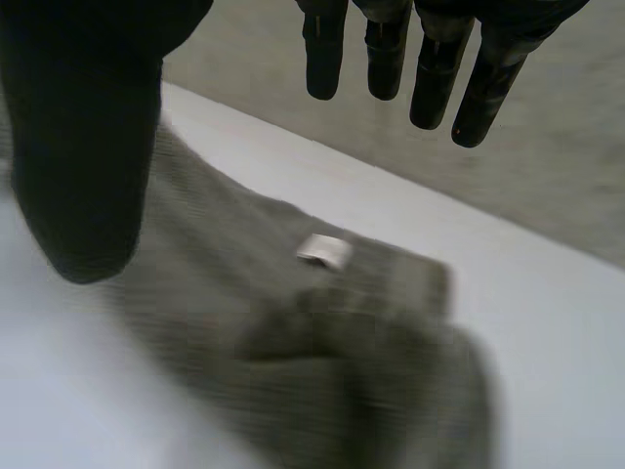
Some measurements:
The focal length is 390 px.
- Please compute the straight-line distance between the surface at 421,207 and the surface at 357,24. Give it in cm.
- 34.6 centimeters
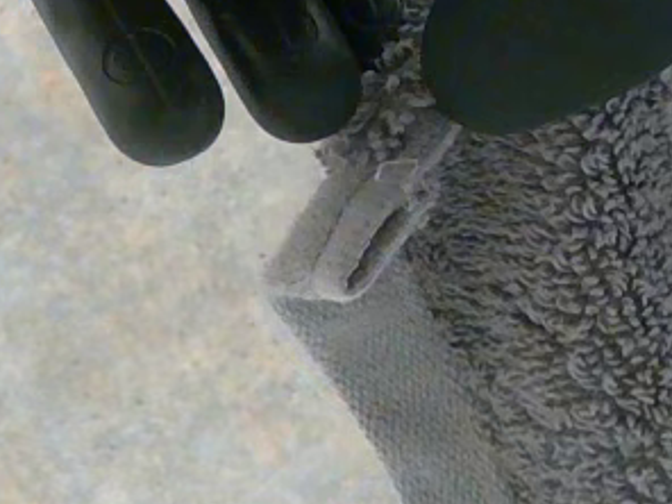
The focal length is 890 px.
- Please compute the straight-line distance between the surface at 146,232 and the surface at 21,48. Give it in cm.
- 15.8 centimeters
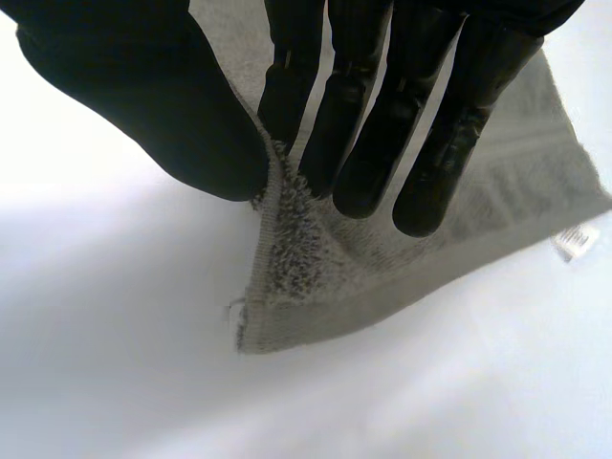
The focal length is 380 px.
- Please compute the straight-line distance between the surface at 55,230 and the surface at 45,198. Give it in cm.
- 2.0 centimeters
